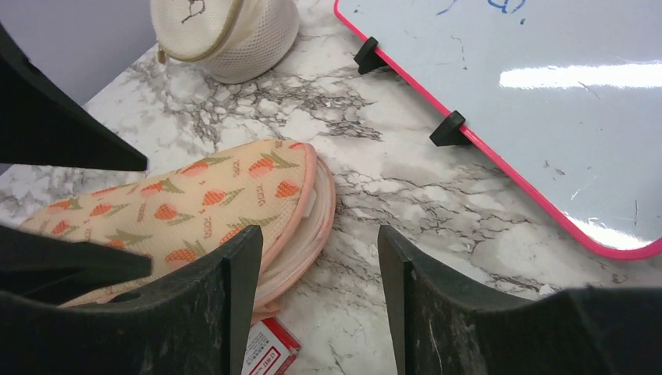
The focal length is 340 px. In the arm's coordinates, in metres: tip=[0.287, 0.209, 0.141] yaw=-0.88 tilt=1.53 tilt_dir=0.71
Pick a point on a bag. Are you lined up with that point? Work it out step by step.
Bag: at (233, 35)
Spot straight below the gripper: (375, 316)
Gap right in the picture ≈ -0.130 m
Gap up in the picture ≈ 0.318 m
Picture right, in the arm's axes = (cos(yaw), sin(yaw)) = (cos(-0.88), sin(-0.88)) = (0.637, -0.771)
Picture up, in the arm's axes = (-sin(yaw), cos(yaw)) = (0.771, 0.637)
Move = gap right * picture right + gap up * picture up = -0.130 * (0.637, -0.771) + 0.318 * (0.771, 0.637) = (0.162, 0.303) m
New position = tip + move = (0.287, 0.209) + (0.162, 0.303) = (0.449, 0.512) m
Length of the move = sqrt(0.162^2 + 0.303^2) = 0.344 m
Lined up (within 0.02 m)? 0.344 >= 0.02, so no
